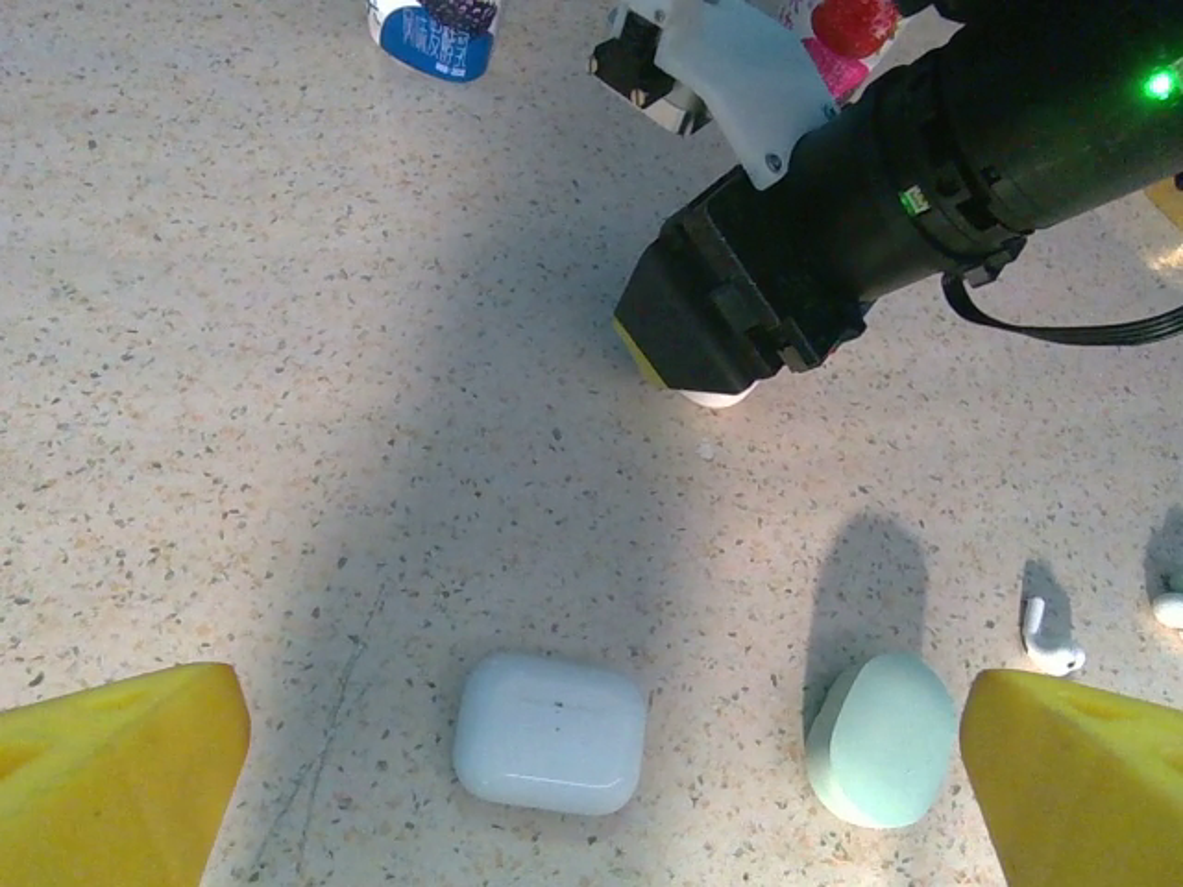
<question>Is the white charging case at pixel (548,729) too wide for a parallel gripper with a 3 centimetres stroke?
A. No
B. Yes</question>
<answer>B</answer>
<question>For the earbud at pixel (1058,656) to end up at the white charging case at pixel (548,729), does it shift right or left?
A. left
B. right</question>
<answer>A</answer>
